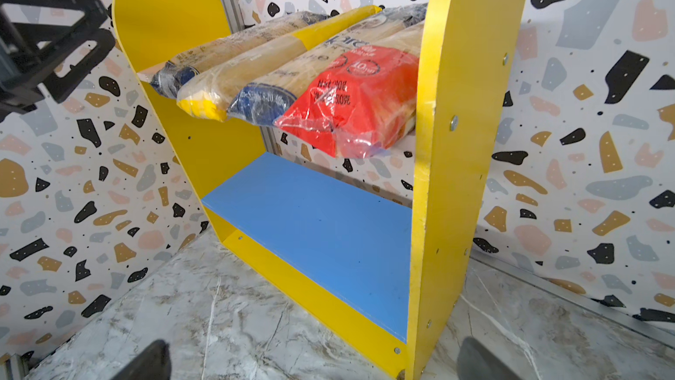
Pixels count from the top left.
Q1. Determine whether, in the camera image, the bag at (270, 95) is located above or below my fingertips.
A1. above

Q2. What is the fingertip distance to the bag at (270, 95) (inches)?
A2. about 6.9 inches

